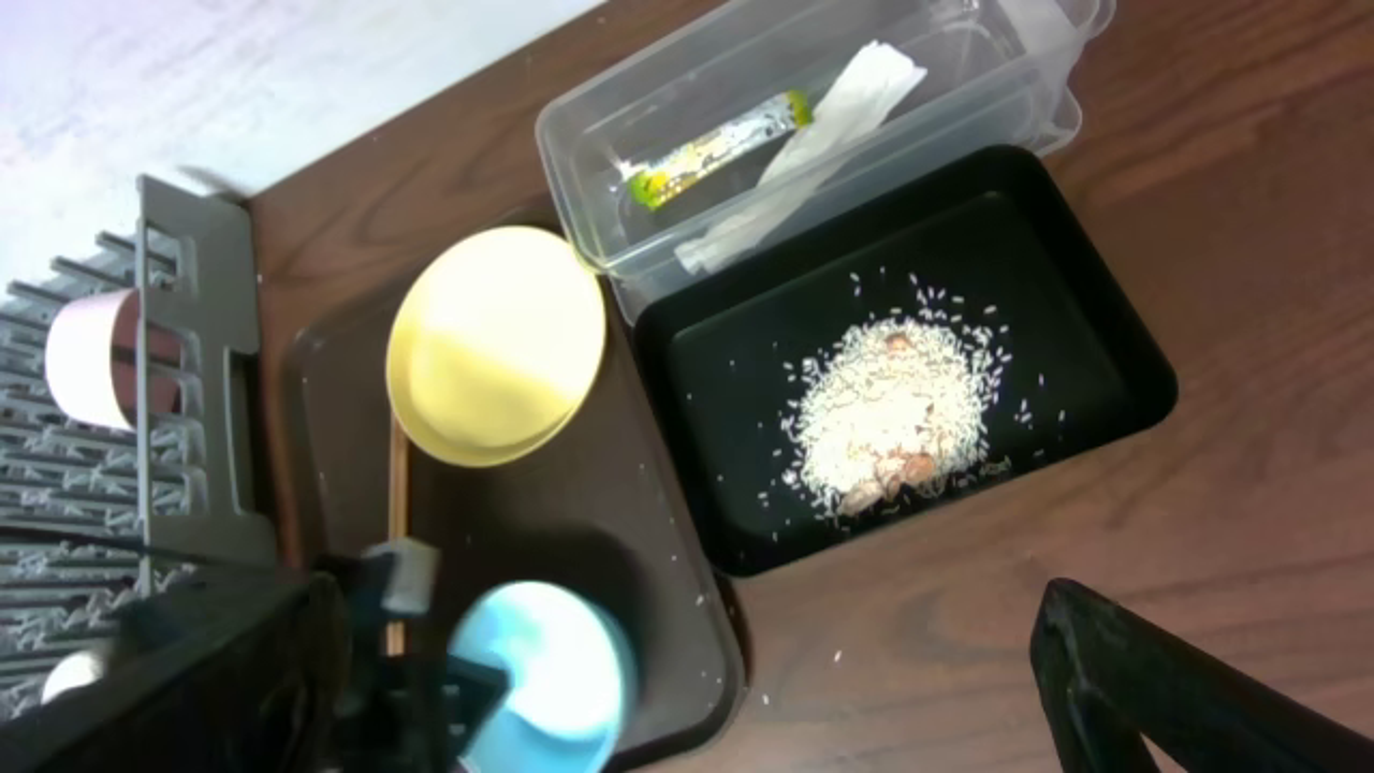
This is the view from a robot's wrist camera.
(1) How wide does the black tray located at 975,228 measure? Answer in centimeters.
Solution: 19.0 centimeters
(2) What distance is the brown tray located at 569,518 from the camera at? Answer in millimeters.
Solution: 482 millimeters
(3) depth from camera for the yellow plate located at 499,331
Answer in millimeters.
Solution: 539 millimeters
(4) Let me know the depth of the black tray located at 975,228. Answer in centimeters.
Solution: 44.5 centimeters
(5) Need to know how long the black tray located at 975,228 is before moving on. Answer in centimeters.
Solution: 28.0 centimeters
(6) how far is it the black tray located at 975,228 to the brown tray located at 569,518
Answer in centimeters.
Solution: 33.0 centimeters
